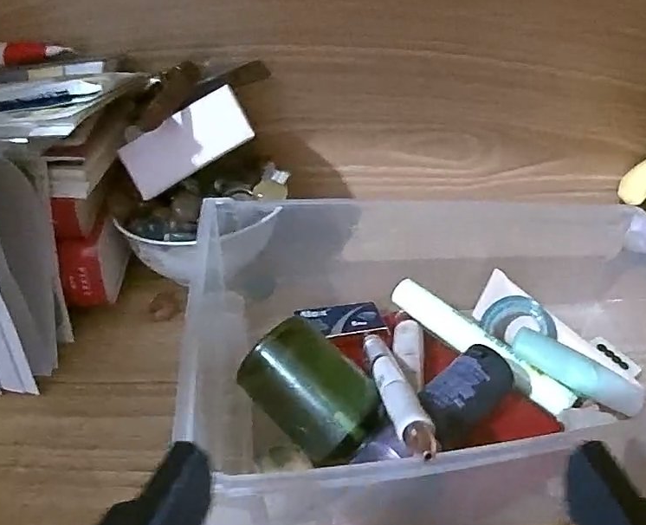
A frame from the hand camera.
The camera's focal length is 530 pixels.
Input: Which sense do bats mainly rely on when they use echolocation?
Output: Hearing
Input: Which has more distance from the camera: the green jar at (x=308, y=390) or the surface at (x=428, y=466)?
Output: It would be the green jar at (x=308, y=390).
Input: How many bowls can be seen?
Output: There is one bowl.
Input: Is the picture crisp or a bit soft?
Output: A bit soft
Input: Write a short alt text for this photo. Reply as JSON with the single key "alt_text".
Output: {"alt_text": "A clear plastic bin holding a green jar, tubes and other small items on a wooden surface, beside a full bowl and a stack of books"}
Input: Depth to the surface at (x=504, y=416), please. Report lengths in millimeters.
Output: Estimated at 214 mm.
